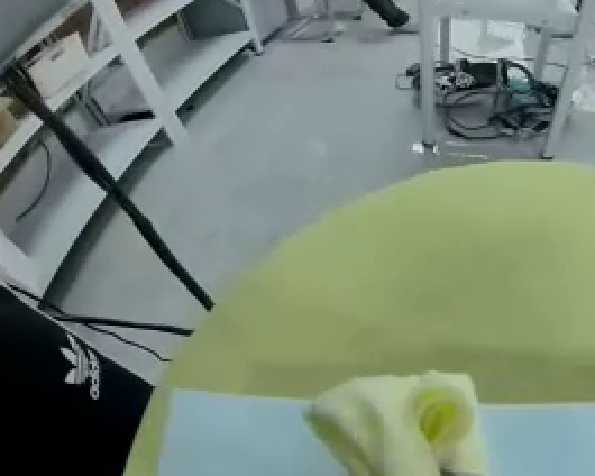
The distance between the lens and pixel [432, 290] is 20 centimetres.
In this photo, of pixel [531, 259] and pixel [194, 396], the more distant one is pixel [531, 259].
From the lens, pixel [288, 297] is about 23 centimetres away.
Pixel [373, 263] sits 22 centimetres from the camera.
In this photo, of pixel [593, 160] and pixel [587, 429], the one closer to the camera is pixel [587, 429].
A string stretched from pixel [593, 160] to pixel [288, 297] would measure 154 centimetres.
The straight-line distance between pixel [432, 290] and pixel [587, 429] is 13 centimetres.
